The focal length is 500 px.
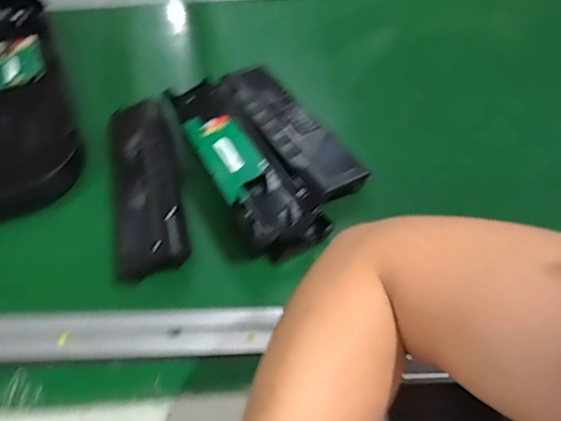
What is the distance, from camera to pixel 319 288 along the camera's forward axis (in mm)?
279

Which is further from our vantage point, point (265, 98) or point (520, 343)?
point (265, 98)

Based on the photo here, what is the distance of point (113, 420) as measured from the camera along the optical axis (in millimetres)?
396

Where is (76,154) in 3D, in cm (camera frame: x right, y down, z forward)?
(-24.3, -6.7, 59.6)

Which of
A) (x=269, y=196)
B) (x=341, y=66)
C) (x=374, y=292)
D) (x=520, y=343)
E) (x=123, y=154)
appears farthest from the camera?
(x=341, y=66)

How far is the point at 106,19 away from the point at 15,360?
1.730 ft

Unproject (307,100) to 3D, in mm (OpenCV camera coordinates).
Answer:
(60, -241, 1089)

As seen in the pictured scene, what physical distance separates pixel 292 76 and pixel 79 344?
2.443 ft

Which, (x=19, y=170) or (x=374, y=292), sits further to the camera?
(x=19, y=170)

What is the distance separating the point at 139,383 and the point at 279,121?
0.32 metres

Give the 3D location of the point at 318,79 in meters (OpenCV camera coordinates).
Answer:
(0.079, -0.276, 1.044)

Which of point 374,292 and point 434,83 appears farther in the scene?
point 434,83

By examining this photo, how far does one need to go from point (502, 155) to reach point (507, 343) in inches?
17.48

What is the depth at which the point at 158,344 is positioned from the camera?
44.5cm

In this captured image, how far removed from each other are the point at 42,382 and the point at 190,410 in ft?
0.43

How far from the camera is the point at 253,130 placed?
57.1 centimetres

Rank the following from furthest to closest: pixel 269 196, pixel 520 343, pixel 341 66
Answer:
pixel 341 66
pixel 269 196
pixel 520 343

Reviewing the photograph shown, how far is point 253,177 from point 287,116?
11.2 centimetres

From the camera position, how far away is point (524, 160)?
589 mm

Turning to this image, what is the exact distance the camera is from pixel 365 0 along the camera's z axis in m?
0.87

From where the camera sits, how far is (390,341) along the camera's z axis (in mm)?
253

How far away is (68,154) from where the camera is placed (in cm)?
59.1

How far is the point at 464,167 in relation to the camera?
64.9cm
